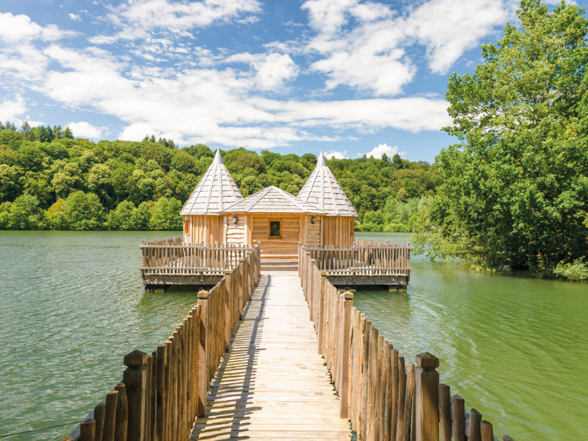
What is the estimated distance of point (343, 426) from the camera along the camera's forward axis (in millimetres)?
4281

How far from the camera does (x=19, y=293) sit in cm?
1700

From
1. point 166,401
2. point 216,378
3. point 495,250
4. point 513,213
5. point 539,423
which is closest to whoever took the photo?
point 166,401

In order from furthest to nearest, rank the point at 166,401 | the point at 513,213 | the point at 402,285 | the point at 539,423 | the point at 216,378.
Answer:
the point at 513,213 > the point at 402,285 > the point at 539,423 > the point at 216,378 > the point at 166,401

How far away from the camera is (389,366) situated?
312cm

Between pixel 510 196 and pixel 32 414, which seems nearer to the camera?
pixel 32 414

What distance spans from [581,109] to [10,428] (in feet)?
93.8

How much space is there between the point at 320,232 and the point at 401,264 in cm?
551

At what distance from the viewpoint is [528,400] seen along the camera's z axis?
24.3 feet

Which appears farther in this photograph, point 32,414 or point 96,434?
point 32,414

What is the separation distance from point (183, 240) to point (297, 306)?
14.6m

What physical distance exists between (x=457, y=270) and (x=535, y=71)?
14.1m

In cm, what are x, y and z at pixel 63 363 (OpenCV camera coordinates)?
(-557, 344, 913)

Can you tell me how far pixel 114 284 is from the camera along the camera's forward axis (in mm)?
19797

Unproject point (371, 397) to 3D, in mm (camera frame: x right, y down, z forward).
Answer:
(736, 1682, 3605)

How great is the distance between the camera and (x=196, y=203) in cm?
2331

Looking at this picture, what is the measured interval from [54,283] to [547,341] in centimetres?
2144

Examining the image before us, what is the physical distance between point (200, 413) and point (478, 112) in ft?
99.8

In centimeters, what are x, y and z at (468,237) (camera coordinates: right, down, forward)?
(1273, 122, 2766)

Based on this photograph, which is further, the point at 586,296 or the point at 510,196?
the point at 510,196

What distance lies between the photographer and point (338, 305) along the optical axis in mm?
5086

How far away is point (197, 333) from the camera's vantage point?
4324 millimetres

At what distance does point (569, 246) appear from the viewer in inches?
923
